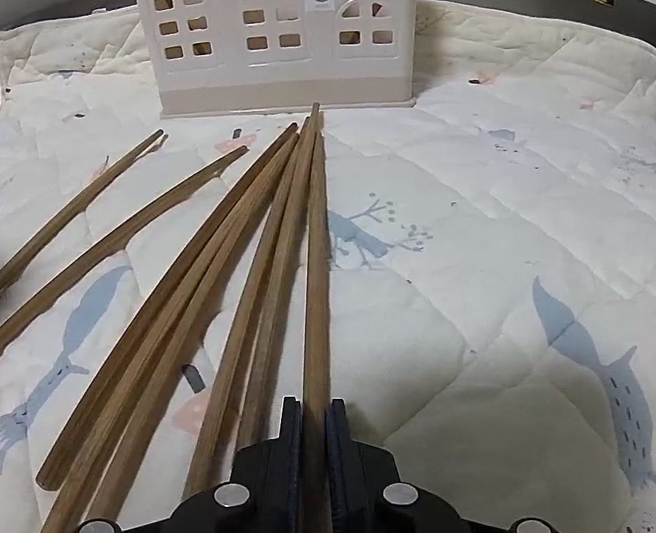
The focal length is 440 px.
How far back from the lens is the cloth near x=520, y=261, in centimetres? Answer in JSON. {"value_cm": 17.4}
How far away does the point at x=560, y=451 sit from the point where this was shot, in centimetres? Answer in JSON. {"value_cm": 11.1}
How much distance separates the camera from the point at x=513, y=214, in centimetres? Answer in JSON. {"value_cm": 19.9}
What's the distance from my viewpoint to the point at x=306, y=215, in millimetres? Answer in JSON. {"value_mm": 199}
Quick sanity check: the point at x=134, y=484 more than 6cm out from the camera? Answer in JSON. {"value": true}
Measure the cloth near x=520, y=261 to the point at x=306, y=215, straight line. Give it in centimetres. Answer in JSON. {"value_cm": 9.8}
